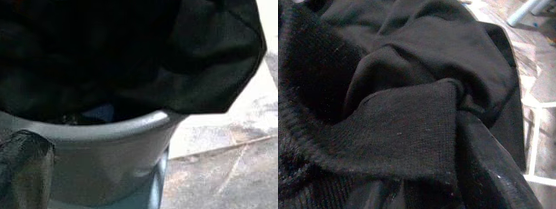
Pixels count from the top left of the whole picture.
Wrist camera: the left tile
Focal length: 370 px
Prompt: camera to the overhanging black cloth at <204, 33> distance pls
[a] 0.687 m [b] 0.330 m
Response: b

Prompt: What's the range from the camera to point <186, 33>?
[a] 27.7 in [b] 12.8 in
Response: b

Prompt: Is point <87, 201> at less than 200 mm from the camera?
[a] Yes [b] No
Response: b

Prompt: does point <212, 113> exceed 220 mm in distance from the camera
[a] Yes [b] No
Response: a

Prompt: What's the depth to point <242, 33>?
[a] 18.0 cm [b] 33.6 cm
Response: b

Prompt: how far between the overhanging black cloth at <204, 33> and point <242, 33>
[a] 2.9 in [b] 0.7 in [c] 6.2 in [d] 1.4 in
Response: d

